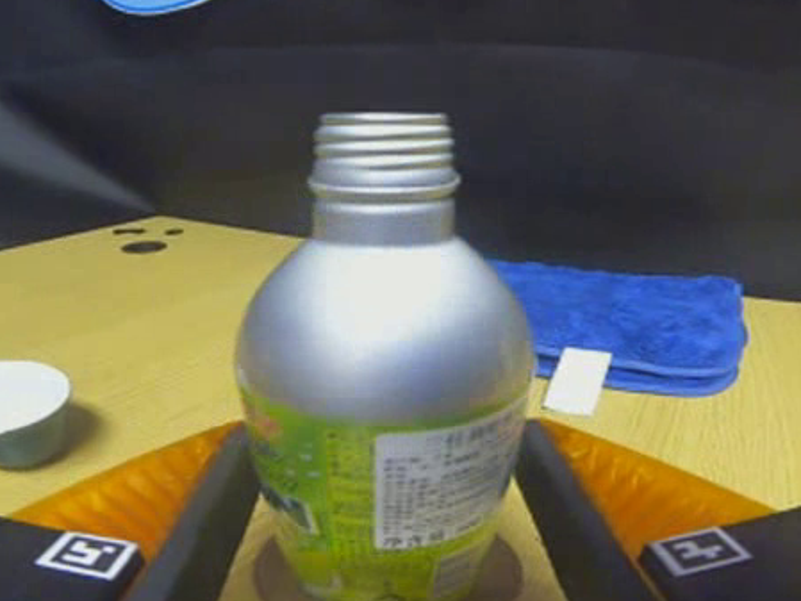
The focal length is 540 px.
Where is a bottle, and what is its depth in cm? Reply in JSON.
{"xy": [388, 339], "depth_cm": 10.0}
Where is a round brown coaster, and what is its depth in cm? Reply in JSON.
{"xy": [284, 598], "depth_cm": 14.9}
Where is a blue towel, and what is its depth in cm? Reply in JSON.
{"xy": [648, 316], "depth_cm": 34.9}
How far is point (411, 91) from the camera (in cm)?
46.3
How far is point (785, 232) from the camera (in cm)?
36.3
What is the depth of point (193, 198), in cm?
68.5
